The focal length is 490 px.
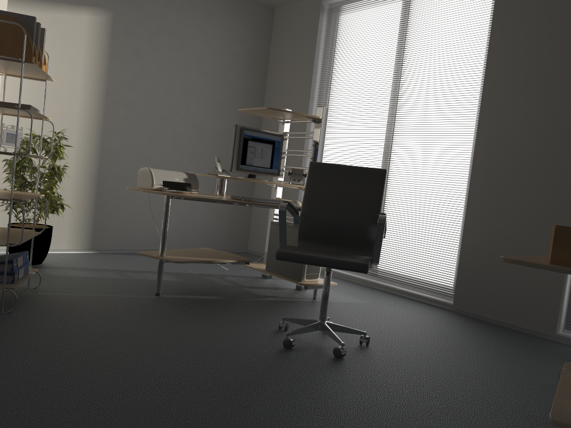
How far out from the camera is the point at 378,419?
6.40 feet

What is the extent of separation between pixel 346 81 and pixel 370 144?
0.80m

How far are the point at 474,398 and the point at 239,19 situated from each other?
480 centimetres

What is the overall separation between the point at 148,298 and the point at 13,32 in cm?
181

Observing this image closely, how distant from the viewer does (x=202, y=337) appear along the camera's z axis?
270 centimetres

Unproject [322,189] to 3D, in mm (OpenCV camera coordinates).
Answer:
(230, -154, 3070)

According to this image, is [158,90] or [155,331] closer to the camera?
[155,331]

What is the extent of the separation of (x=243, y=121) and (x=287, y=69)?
0.80m

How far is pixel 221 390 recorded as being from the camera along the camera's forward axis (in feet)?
6.72

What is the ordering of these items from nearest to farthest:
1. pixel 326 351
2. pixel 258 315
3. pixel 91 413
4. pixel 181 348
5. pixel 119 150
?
pixel 91 413
pixel 181 348
pixel 326 351
pixel 258 315
pixel 119 150

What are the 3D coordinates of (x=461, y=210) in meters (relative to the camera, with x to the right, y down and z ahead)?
(1.52, -0.03, 4.28)

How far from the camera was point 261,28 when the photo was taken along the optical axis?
5899 mm

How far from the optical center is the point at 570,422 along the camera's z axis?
4.77ft

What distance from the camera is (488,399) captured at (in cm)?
229

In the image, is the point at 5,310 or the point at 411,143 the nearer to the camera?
the point at 5,310

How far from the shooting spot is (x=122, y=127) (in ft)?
16.2

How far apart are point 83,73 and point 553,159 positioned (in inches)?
160

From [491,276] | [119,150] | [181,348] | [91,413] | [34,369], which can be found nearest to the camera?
[91,413]

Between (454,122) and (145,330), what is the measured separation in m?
3.07

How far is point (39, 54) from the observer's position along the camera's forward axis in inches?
119

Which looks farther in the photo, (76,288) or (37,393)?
(76,288)

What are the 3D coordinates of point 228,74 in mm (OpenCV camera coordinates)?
(-650, -1603, 5676)

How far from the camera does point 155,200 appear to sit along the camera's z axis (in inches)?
207
